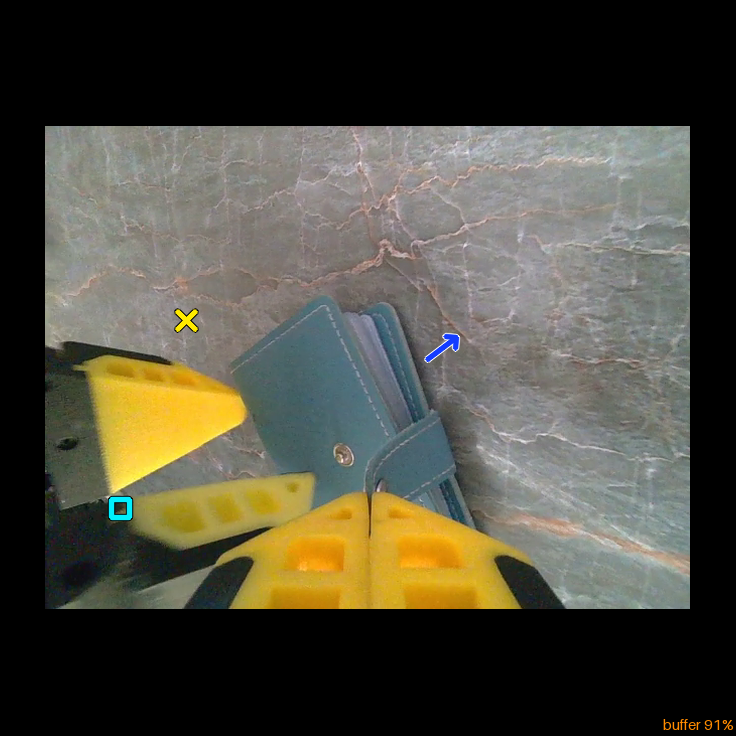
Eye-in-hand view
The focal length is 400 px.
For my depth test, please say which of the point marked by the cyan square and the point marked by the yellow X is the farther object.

I'd go with the point marked by the yellow X.

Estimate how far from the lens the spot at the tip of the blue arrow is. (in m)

It's 0.131 meters away.

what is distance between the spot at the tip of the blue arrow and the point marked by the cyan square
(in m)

They're about 0.104 meters apart.

